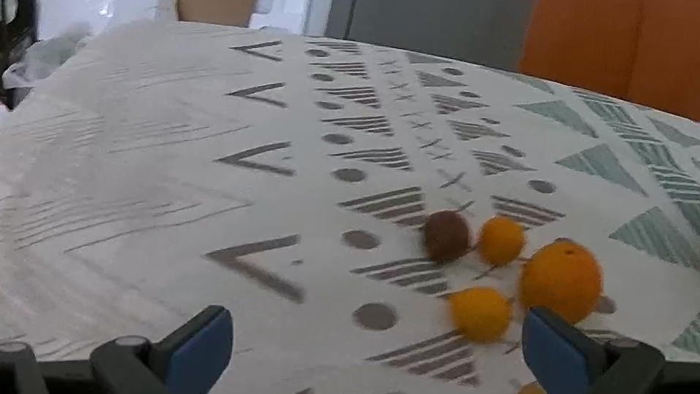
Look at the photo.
Distance of the yellow fruit at [480, 311] from the lens?
0.224 meters
What width must the gripper clear to close on the yellow fruit at [480, 311]?
0.026 meters
